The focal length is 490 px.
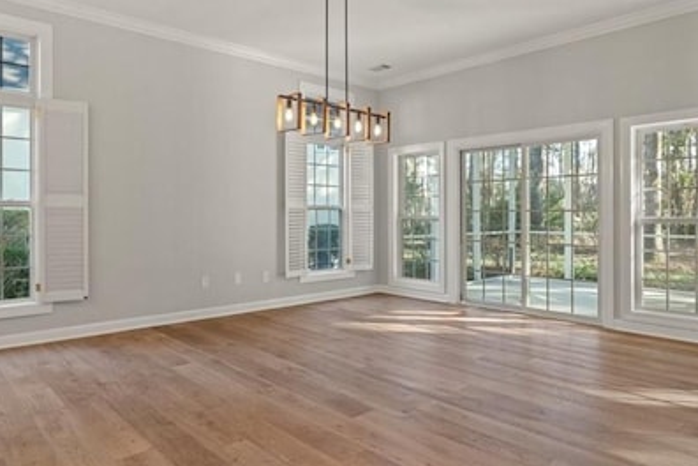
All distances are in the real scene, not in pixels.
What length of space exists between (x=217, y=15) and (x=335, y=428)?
3969mm

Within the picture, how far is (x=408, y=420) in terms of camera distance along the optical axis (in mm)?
2856

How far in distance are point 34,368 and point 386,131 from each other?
347 cm

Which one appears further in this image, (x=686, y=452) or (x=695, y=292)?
(x=695, y=292)

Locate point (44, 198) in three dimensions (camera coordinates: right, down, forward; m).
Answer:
(-2.76, -0.32, 4.31)

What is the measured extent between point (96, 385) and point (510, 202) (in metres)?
4.75

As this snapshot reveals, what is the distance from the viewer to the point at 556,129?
5437 millimetres

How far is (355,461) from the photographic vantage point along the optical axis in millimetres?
2387

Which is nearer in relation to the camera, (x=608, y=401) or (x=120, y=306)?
(x=608, y=401)

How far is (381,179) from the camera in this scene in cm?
733

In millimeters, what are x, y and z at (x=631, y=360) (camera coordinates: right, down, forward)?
(2231, 999, 4014)

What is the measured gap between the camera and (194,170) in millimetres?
5369

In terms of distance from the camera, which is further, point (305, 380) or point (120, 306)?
point (120, 306)

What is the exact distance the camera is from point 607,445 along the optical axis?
257 centimetres

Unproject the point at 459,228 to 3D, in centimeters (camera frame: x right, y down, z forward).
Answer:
(143, -7, 645)

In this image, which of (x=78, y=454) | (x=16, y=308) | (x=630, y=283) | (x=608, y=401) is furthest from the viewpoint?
(x=630, y=283)

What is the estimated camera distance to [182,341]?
4514 mm

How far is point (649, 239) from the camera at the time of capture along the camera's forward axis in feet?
16.3

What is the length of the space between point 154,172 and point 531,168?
4.25 metres

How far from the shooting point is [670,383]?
3.50 m

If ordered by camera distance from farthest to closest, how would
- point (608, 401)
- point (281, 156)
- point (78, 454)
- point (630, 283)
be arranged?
1. point (281, 156)
2. point (630, 283)
3. point (608, 401)
4. point (78, 454)

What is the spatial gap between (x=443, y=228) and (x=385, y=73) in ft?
7.65

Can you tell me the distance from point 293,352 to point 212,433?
1.56 metres
